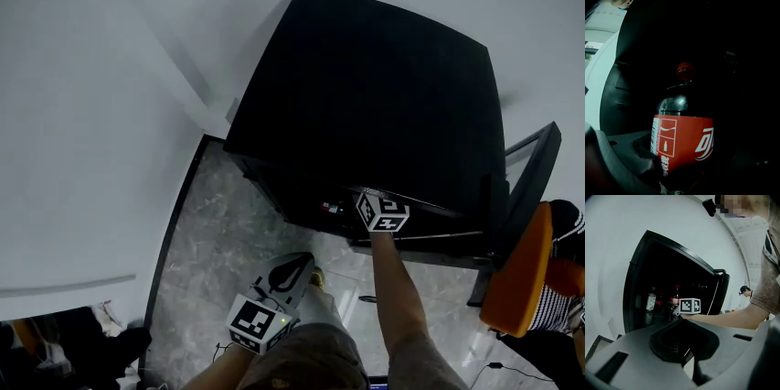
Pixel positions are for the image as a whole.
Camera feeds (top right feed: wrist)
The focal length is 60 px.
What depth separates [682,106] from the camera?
63mm

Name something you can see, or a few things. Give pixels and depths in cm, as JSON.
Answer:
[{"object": "cola bottle", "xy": [682, 141], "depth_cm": 4.8}]

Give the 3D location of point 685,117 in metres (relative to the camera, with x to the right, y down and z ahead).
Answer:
(0.003, 0.021, 0.056)

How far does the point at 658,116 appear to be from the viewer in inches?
2.55

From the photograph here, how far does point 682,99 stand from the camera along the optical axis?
6.7 cm

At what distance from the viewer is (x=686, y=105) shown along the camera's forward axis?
0.064 m

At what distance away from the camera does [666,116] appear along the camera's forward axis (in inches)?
2.38

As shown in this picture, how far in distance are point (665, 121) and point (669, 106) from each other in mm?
17

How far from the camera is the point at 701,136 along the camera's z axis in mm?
52

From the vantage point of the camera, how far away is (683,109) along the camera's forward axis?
0.061m

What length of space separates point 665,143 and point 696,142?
0.032 m

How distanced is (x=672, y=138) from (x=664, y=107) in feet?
0.117

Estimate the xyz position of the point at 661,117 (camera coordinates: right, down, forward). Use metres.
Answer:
(-0.024, 0.023, 0.062)

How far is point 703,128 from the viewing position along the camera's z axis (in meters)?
0.055

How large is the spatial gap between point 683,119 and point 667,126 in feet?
0.062
